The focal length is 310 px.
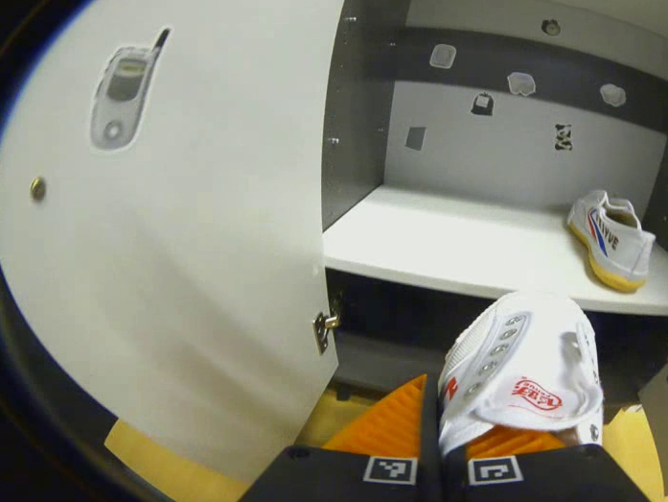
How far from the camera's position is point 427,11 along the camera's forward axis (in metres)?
0.34

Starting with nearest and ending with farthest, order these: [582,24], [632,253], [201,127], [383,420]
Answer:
[383,420] → [201,127] → [632,253] → [582,24]

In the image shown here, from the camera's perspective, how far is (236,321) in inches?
8.30

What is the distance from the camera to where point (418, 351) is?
40.9cm

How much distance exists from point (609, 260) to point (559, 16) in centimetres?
44.9

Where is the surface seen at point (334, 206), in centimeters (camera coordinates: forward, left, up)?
(36.9, 0.1, 6.0)

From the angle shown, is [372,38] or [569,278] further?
[372,38]

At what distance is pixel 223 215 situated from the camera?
182mm

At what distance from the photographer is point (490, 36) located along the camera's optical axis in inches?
12.75

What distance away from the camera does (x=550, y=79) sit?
315 millimetres

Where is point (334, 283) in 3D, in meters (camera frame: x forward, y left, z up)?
(0.375, 0.001, -0.045)

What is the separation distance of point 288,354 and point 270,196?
6.74 inches

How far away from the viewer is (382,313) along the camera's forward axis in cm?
49.4

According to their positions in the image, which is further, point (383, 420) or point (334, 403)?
point (334, 403)

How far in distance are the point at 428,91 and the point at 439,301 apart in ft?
1.34

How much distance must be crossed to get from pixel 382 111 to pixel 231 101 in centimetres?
34.2

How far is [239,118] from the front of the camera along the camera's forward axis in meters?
0.17

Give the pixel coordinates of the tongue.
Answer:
(521,365)
